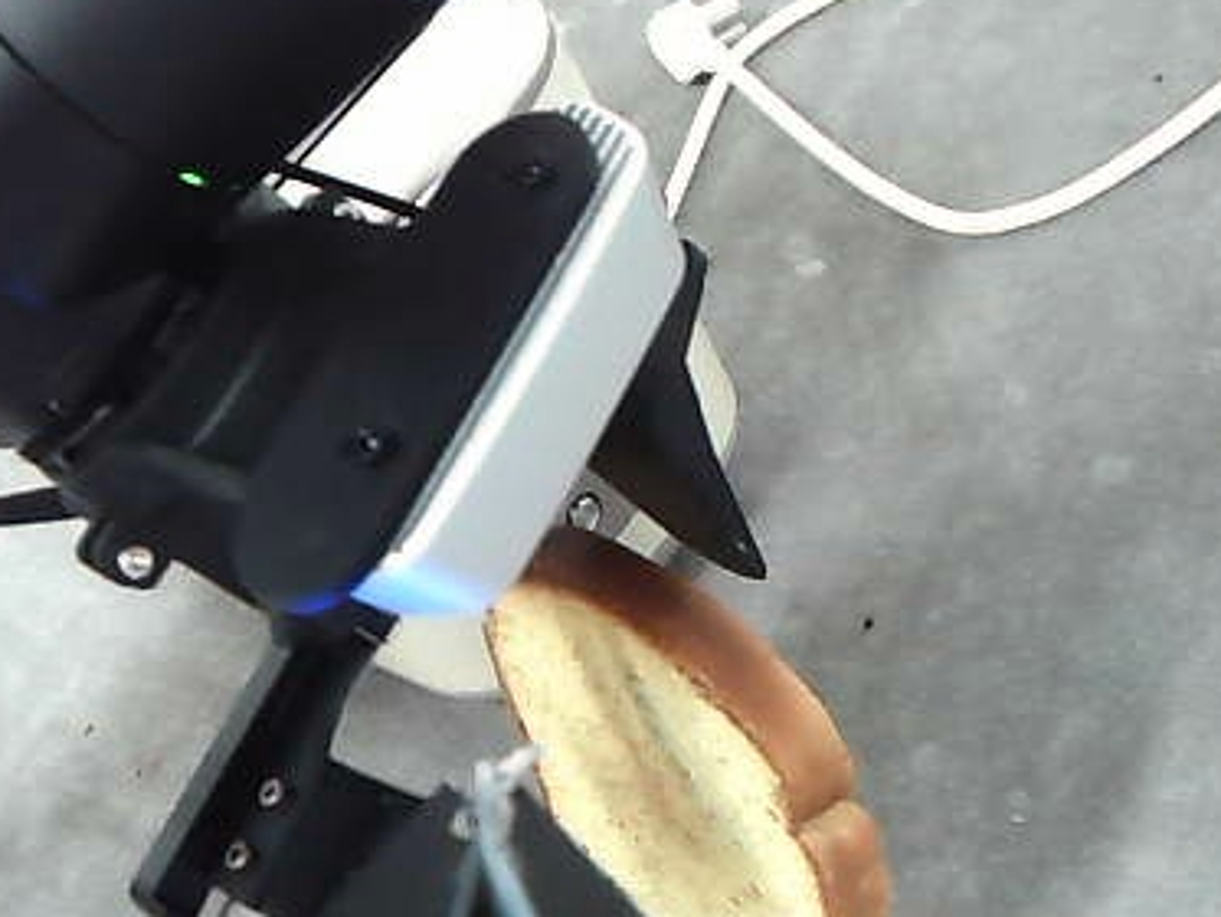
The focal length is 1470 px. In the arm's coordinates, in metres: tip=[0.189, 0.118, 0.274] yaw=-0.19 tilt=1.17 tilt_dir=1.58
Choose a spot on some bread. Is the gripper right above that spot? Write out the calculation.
Bread: at (695, 767)
Going straight down, the gripper lands: below the picture
Error right in the picture ≈ -0.023 m
Error up in the picture ≈ 0.103 m
Picture right, in the arm's axes = (cos(yaw), sin(yaw)) = (cos(-0.19), sin(-0.19)) = (0.982, -0.189)
Picture up, in the arm's axes = (-sin(yaw), cos(yaw)) = (0.189, 0.982)
Move = error right × picture right + error up × picture up = -0.023 × (0.982, -0.189) + 0.103 × (0.189, 0.982) = (-0.003, 0.105) m
Goal = tip + move = (0.189, 0.118) + (-0.003, 0.105) = (0.186, 0.223) m
Length of the move = √((-0.003)² + 0.105²) = 0.105 m
Lined up (within 0.02 m)? 0.105 ≥ 0.02, so no
